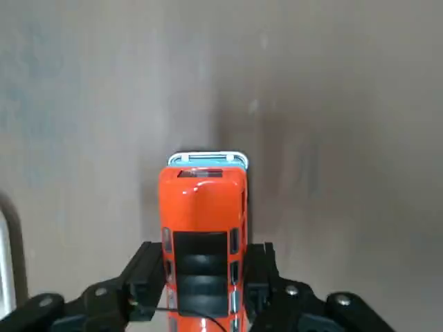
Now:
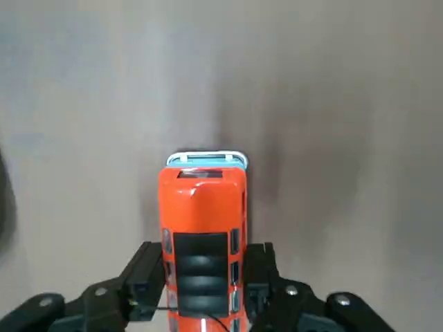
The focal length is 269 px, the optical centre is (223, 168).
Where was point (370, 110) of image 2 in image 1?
out of view
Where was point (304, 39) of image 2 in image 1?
out of view
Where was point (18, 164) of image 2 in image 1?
out of view
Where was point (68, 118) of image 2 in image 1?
out of view
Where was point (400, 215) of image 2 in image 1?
out of view
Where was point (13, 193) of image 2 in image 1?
out of view
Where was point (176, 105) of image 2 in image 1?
out of view
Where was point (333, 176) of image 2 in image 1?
out of view
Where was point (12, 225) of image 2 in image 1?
out of view
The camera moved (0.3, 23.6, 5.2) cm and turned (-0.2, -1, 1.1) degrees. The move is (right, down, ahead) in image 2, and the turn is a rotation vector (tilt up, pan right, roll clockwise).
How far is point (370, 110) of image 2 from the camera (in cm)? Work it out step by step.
Match in image 1: out of view, so can't triangulate
Depth by eye ≈ 16.9 cm
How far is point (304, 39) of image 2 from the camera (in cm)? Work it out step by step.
Match in image 1: out of view, so can't triangulate
Depth by eye ≈ 16.2 cm
